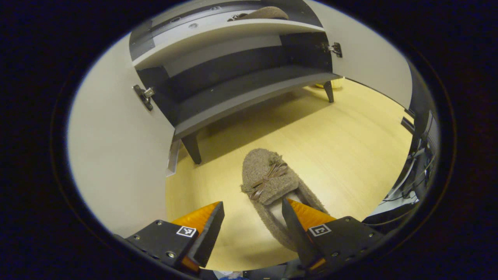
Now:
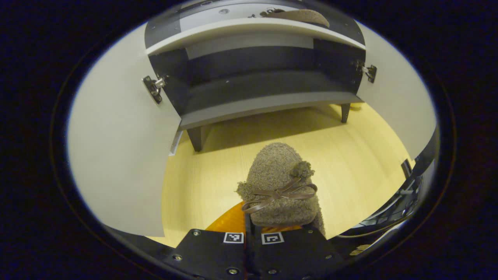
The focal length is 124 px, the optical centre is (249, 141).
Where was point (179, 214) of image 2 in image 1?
hidden
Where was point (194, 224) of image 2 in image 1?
hidden
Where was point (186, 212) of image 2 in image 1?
hidden
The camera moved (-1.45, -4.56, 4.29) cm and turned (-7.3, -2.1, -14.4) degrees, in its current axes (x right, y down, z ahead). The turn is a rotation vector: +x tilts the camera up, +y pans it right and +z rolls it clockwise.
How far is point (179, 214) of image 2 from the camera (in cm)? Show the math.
Match in image 1: hidden, so can't triangulate
Estimated depth ~ 17.2 cm
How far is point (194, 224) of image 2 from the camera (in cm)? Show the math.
Match in image 1: hidden, so can't triangulate
Estimated depth ~ 15.8 cm
